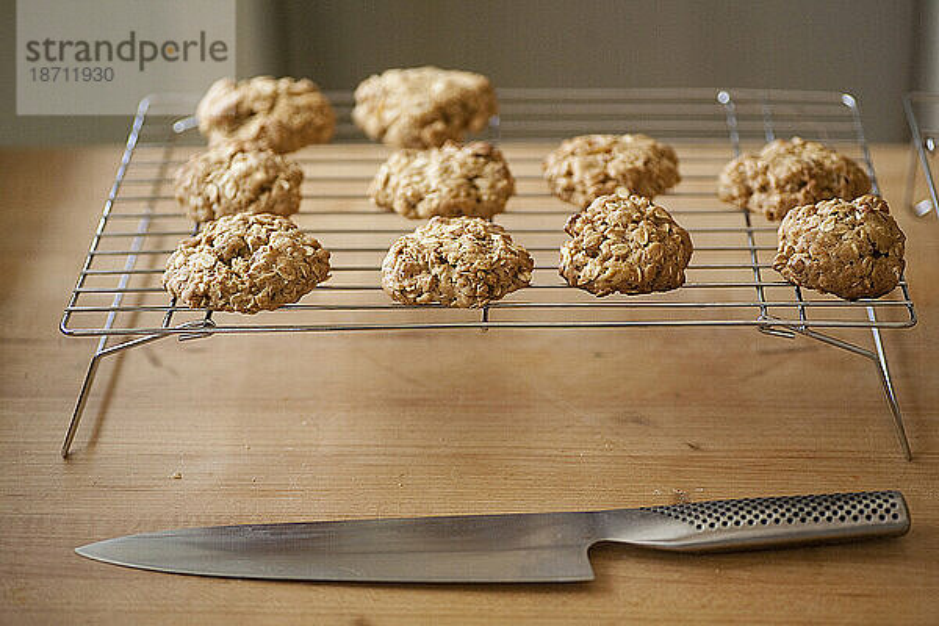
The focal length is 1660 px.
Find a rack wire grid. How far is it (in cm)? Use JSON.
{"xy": [531, 221], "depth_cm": 89.5}
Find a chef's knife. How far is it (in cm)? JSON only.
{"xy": [501, 542], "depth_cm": 66.0}
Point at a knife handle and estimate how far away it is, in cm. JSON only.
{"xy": [770, 523], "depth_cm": 66.0}
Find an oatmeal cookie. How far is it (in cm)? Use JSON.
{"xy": [246, 265], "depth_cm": 71.0}
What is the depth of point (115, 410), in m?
0.753
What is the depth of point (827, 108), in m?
1.142
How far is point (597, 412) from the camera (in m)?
0.751
